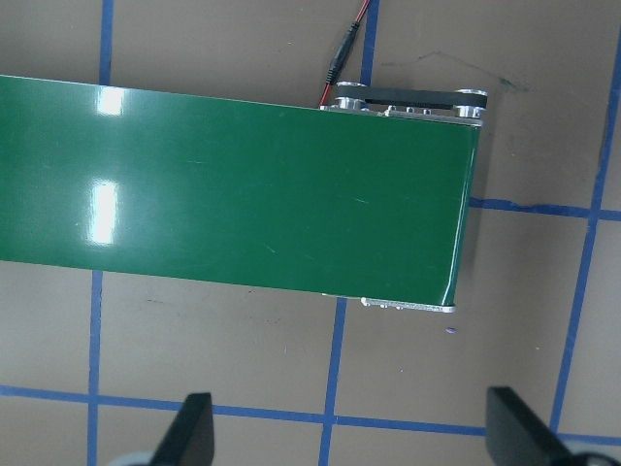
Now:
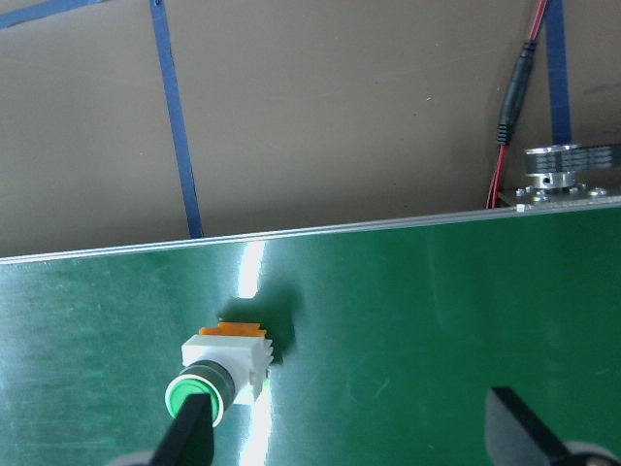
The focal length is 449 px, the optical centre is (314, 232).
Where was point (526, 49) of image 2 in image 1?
[352, 27]
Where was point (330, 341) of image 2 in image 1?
[191, 173]
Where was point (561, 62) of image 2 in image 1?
[371, 42]
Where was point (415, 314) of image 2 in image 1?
[250, 163]
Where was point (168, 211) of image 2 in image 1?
[84, 75]
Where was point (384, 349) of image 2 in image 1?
[226, 184]
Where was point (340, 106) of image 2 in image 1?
[231, 31]
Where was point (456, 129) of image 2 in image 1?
[303, 67]
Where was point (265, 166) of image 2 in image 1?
[169, 59]
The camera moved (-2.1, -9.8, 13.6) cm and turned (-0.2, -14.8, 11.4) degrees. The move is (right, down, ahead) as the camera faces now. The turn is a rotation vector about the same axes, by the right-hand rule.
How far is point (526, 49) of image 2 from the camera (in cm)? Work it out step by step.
In image 1: (352, 27)
Lens distortion: small
Without the rotation = (352, 27) rotated by (0.2, 14.8, -11.4) degrees = (429, 0)
Parallax in x = 429 - 526 = -97 px
Pixels from centre = 429 - 314 = 115 px
Depth = (focal length * move right - pixels from centre * move ahead) / parallax = (449 * (-2.1) - 115 * 13.6) / (-97) = (-942.9 - 1564) / (-97) = -2506.9 / (-97) = 25.8 cm
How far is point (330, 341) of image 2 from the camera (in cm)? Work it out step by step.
In image 1: (191, 173)
Lens distortion: small
Without the rotation = (191, 173) rotated by (0.2, 14.8, -11.4) degrees = (300, 187)
Parallax in y = 187 - 341 = -154 px
Pixels from centre = 187 - 232 = -45 px
Depth = (focal length * move down - pixels from centre * move ahead) / parallax = (449 * (-9.8) - (-45) * 13.6) / (-154) = (-4400.2 - (-612)) / (-154) = -3788.2 / (-154) = 24.6 cm
